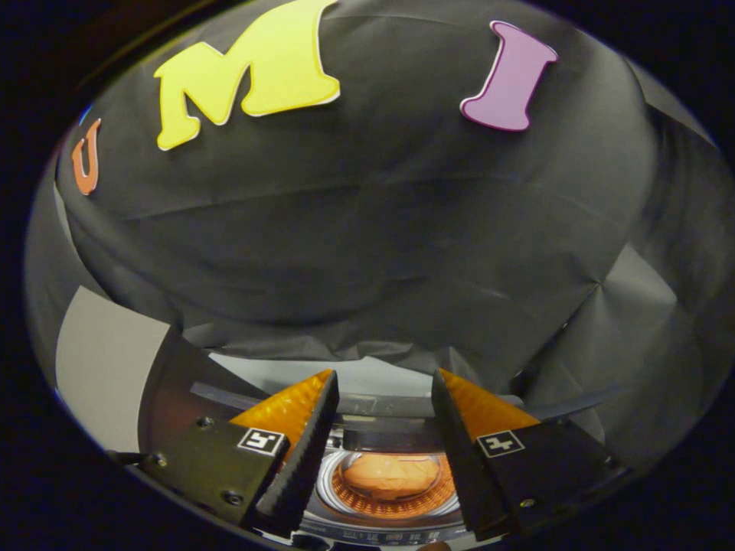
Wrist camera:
What distance is the surface at <378, 115> from the camera at? Reply in plain English.
Answer: The surface at <378, 115> sits about 28.6 centimetres away.
Compute the depth of the surface at <417, 138> in camera coordinates. Reply in plain English.
Answer: Roughly 32.1 centimetres from the viewpoint.
Which has the larger depth value, the surface at <455, 188> or the surface at <346, 127>? Reply in plain English.
Answer: The surface at <455, 188> sits farther back.
Length of the straight line joining the surface at <417, 138> and the surface at <346, 127>? Reply in plain English.
Answer: Close to 11.1 centimetres.
